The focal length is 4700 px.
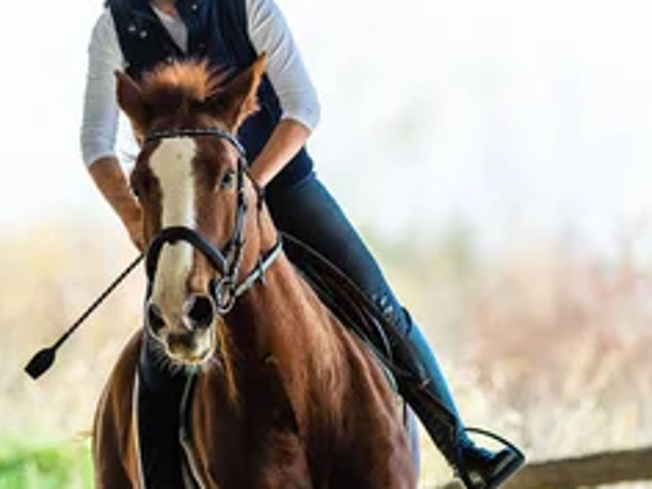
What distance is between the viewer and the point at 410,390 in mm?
11730

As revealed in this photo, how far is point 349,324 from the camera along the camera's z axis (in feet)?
38.2

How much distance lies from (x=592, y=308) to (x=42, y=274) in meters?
4.26

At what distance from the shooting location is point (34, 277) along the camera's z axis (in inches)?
1276

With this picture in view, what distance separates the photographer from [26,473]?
24.4 m

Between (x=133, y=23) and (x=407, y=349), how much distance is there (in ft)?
3.56

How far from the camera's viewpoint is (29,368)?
10.9 meters

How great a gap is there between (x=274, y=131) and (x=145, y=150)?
117 centimetres

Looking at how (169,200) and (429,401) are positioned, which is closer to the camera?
(169,200)

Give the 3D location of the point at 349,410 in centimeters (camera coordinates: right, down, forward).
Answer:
(6, 39, 1110)

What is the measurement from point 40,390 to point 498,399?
9.08 ft

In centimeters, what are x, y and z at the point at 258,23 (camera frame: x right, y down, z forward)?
(-17, -54, 1148)

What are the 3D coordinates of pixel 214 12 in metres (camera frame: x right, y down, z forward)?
(-0.27, -0.57, 11.50)

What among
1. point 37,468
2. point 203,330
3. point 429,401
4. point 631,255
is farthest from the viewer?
point 631,255

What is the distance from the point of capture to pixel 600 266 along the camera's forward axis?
103 feet

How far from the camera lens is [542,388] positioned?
1012 inches

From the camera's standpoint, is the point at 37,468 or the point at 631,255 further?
the point at 631,255

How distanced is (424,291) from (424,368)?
2056 cm

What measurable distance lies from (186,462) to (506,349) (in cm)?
1877

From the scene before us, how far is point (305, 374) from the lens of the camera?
10920 millimetres

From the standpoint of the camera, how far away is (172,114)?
10340 mm

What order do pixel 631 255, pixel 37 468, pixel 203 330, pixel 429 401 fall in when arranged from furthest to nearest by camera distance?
pixel 631 255
pixel 37 468
pixel 429 401
pixel 203 330
